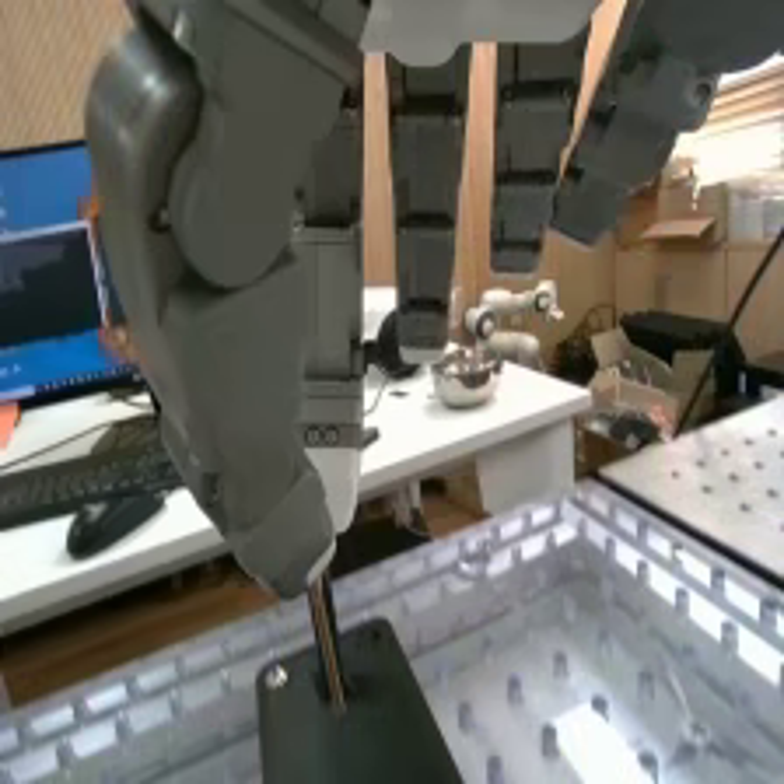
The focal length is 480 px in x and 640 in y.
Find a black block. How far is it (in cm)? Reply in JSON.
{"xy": [386, 726], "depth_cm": 19.5}
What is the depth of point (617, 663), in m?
0.215
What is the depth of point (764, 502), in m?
0.297
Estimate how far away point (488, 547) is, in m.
0.305
